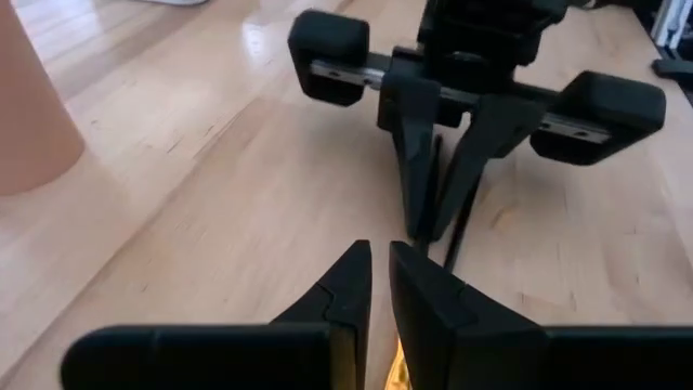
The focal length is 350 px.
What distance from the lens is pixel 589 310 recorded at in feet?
0.54

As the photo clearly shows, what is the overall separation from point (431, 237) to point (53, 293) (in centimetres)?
17.4

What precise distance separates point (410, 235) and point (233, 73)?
0.19 metres

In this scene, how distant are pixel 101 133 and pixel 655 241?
0.34 m

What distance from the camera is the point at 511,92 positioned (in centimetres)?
19.5

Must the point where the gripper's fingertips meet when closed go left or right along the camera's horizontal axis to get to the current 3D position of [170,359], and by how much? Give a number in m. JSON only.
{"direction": "left", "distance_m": 0.028}

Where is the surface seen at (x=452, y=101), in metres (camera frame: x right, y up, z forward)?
(0.057, 0.054, 0.196)

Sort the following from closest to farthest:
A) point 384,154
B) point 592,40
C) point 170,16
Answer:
1. point 384,154
2. point 170,16
3. point 592,40

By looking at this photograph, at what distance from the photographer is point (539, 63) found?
13.12 inches

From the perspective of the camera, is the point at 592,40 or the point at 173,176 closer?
the point at 173,176

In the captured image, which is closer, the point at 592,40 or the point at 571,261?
the point at 571,261

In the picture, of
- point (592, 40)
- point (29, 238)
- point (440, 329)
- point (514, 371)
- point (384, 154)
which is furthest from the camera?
point (592, 40)

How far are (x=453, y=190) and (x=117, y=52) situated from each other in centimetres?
28.4

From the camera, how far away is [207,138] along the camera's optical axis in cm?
22.2

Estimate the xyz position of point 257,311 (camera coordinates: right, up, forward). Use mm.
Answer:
(-40, -49, 152)

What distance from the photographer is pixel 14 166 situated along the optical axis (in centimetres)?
17.3

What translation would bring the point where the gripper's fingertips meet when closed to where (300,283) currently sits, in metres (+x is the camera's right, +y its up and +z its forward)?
(-0.033, -0.020, 0.053)

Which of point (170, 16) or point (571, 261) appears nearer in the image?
point (571, 261)

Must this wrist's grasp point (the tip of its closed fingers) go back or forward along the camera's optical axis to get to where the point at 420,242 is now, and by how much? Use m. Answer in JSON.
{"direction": "forward", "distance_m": 0.072}

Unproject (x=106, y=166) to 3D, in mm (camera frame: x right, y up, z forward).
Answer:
(-140, 18, 200)

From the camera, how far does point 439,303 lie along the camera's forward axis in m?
0.07

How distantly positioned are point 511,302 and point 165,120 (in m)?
0.23

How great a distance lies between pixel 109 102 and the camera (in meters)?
0.24

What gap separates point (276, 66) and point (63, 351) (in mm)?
231

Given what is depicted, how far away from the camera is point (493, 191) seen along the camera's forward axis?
0.21 m

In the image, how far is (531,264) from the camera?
0.591 feet

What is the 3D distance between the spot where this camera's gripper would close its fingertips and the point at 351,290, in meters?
0.04
